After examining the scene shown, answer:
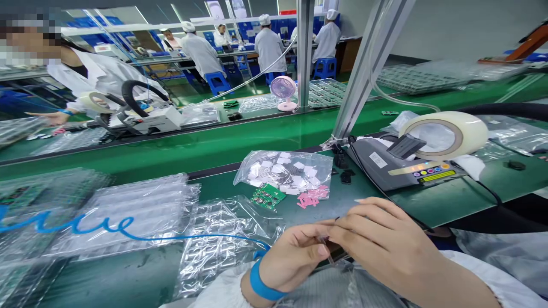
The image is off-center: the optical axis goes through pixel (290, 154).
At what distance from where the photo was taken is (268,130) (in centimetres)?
86.3

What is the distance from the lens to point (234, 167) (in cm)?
51.1

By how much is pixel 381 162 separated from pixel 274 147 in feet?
3.062

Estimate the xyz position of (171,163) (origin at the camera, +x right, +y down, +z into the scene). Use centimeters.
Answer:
(-51.4, 5.0, 58.6)

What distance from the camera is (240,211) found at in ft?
1.186

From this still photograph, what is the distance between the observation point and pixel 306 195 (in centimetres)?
37.3

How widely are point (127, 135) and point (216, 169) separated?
57.8 centimetres

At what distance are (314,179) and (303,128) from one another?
52.9cm

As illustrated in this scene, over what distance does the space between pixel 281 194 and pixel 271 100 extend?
0.755 metres

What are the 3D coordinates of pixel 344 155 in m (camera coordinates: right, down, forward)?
(0.183, 0.005, 0.463)

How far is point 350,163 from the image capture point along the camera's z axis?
0.443 metres

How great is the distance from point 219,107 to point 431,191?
1.066 m

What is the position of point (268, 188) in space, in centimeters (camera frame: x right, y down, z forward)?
(-6.3, 13.1, 38.6)

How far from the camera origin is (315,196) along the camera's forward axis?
1.220ft

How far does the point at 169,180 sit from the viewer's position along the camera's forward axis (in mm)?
389

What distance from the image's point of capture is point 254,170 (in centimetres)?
42.5

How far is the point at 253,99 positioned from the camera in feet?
2.913
